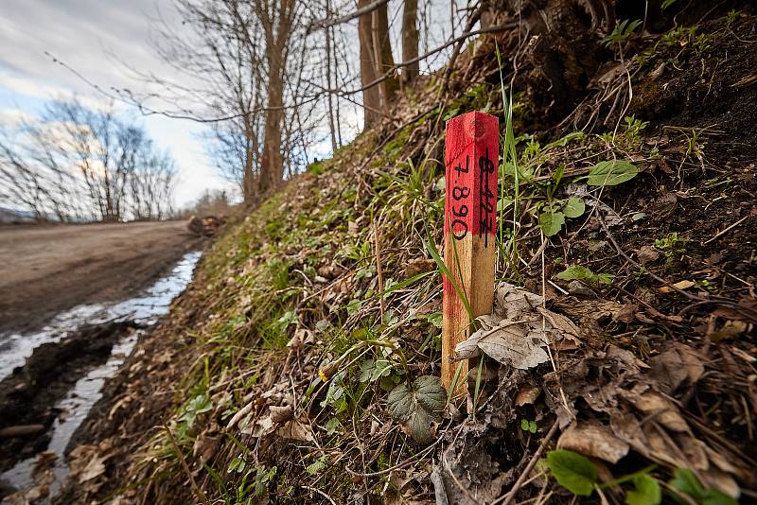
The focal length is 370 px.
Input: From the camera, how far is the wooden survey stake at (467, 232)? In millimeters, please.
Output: 350 mm
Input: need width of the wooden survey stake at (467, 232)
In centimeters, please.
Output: 4.6 cm
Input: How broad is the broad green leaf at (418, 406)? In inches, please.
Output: 2.2 in
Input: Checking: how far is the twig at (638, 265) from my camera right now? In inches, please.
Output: 15.1 in
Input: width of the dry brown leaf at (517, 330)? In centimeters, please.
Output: 8.3 cm
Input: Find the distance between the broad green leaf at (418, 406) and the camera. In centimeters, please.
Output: 39.0 cm
